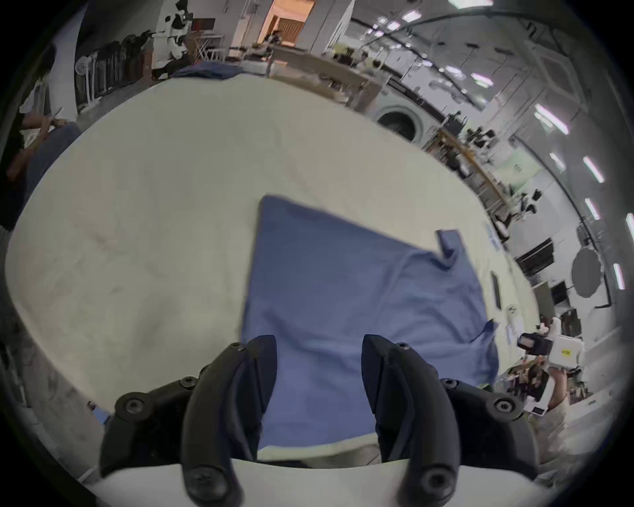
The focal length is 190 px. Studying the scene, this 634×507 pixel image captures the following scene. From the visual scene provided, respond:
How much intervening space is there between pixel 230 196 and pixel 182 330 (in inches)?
7.55

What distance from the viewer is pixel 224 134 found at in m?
0.31

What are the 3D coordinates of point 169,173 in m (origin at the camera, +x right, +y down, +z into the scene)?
(-0.235, -0.129, 0.221)

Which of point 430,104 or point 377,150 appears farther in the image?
point 430,104

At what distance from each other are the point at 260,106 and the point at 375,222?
18.38 inches

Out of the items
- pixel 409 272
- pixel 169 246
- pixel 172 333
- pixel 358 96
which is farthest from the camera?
pixel 358 96

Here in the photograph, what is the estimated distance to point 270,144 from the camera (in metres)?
0.34

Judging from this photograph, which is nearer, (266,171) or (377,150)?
(266,171)

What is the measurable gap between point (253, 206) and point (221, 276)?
0.11 meters

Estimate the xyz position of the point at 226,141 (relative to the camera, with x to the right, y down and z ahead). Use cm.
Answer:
(-17.7, -22.0, 29.8)

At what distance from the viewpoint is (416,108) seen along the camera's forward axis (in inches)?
40.18

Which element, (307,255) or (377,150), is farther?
(377,150)

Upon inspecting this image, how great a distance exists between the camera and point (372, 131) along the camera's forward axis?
66.0 centimetres

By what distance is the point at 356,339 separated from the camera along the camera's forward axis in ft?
0.76

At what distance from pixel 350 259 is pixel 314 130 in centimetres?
39.1

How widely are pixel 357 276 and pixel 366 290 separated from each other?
25mm

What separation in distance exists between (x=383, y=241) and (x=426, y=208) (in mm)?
285

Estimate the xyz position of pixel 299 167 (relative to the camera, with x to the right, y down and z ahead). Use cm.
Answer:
(-3.5, -16.9, 34.1)

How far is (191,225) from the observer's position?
0.682 feet

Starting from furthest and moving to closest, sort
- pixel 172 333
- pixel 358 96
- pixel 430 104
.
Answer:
pixel 358 96
pixel 430 104
pixel 172 333

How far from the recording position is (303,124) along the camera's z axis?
0.45 m

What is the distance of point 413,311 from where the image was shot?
0.29 meters

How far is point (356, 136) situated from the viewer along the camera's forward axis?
55.4cm
